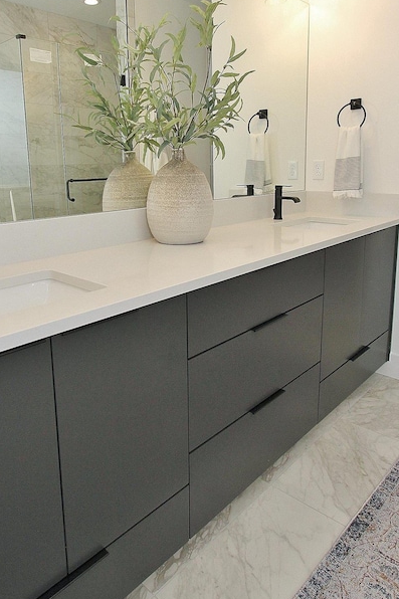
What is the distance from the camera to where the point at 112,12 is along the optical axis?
1432 mm

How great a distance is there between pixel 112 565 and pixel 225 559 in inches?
17.1

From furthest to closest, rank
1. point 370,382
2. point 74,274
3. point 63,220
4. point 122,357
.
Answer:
point 370,382 → point 63,220 → point 74,274 → point 122,357

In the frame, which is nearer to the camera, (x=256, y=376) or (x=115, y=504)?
(x=115, y=504)

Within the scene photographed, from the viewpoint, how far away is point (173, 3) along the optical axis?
164 cm

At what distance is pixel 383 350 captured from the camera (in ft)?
8.09

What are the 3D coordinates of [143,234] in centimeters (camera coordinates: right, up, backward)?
(-22, 26, -172)

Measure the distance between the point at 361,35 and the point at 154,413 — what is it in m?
2.16

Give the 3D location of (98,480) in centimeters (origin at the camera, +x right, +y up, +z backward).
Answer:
(-23, -39, -104)

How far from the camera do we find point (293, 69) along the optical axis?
2.36m

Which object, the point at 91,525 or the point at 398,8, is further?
the point at 398,8

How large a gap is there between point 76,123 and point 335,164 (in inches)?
59.2

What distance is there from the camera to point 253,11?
2051mm

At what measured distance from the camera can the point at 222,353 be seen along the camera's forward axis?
1317 millimetres

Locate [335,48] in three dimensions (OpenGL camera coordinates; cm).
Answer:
(73, 135, -230)

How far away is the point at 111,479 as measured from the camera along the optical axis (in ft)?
3.51

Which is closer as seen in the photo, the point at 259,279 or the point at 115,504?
the point at 115,504

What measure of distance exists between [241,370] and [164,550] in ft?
1.70

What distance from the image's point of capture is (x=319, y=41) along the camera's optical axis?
236cm

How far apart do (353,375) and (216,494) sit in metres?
1.04

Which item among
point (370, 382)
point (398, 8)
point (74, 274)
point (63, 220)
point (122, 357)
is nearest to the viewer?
point (122, 357)

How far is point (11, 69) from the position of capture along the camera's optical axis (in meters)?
1.21

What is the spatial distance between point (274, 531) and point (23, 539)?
887 mm
